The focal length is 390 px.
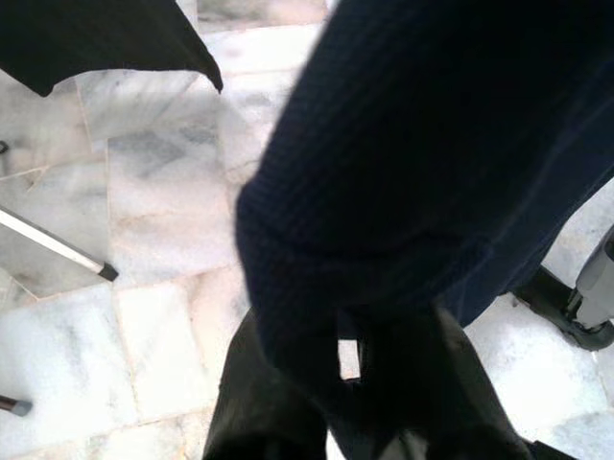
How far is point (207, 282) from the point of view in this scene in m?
0.77

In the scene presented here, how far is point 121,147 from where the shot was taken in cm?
87.5

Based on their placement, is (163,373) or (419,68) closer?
(419,68)

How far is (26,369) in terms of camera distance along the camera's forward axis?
2.525ft

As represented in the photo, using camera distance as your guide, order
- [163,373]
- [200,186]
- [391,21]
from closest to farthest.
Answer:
[391,21] < [163,373] < [200,186]

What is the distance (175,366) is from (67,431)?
0.24 metres

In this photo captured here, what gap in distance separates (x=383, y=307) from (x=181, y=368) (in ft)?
2.46

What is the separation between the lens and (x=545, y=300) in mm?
639

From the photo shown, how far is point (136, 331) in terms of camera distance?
0.76 m

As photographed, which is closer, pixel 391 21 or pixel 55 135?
pixel 391 21

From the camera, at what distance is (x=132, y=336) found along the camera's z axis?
75.8cm

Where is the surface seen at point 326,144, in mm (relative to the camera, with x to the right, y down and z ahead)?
(3, -16, 71)

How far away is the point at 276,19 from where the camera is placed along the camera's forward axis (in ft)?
2.96

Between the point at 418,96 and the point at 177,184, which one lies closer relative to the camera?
the point at 418,96

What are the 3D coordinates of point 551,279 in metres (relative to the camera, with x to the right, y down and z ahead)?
(0.408, 0.082, 0.646)

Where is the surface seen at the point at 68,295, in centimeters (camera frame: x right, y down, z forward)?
(-51.0, 13.7, 79.8)

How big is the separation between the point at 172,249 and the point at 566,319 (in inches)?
28.93

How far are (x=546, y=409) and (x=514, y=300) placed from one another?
0.18 m

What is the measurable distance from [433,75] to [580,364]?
0.76m

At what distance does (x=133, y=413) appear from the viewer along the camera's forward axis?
2.361 ft

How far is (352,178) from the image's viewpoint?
0.235 ft

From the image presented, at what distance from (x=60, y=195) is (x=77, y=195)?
1.64 inches

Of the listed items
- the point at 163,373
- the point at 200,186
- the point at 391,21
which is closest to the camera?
the point at 391,21
